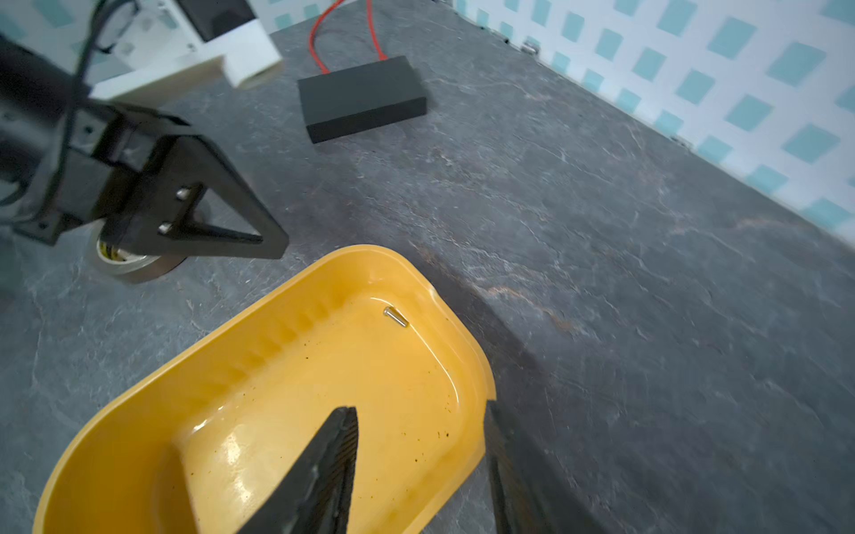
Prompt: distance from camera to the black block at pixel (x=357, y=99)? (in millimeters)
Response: 396 mm

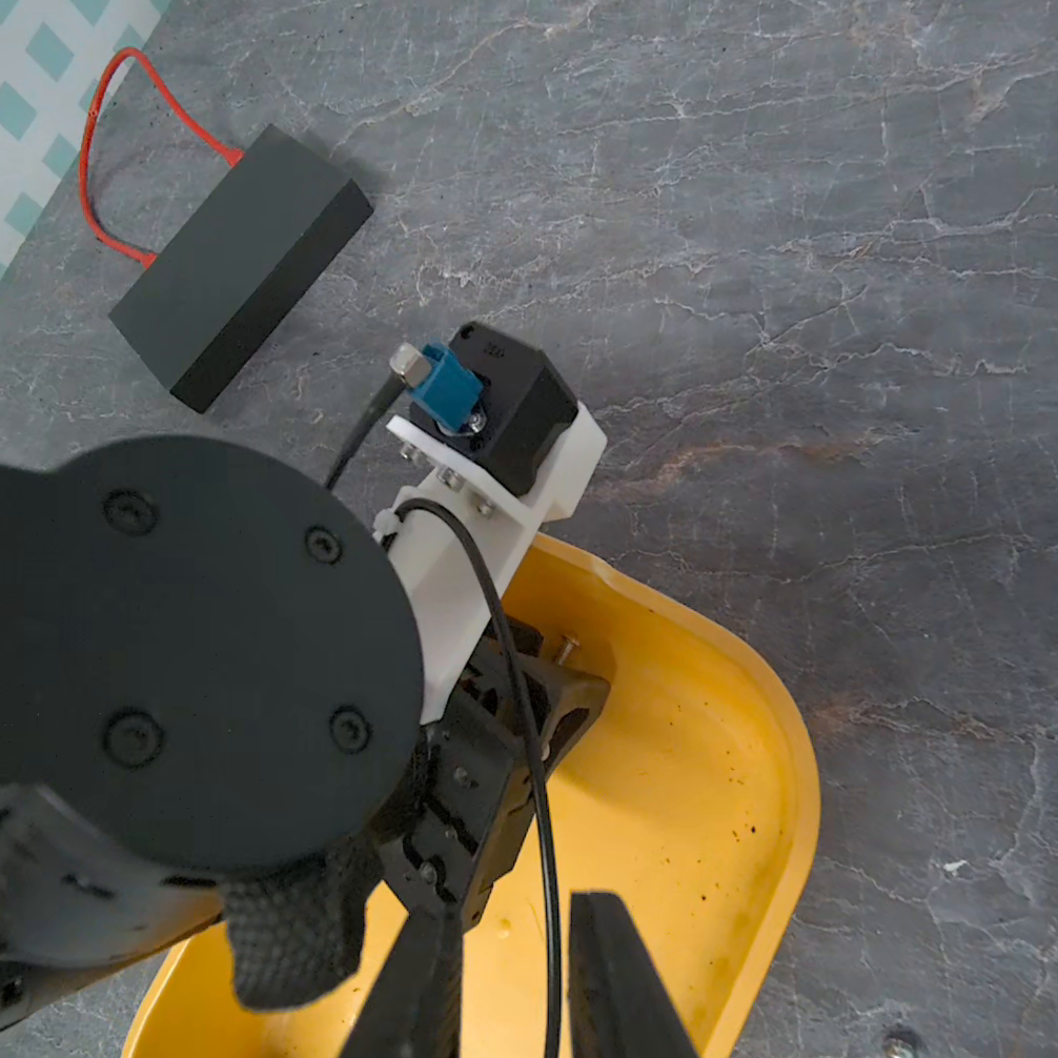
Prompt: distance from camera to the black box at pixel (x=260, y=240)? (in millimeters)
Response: 426 mm

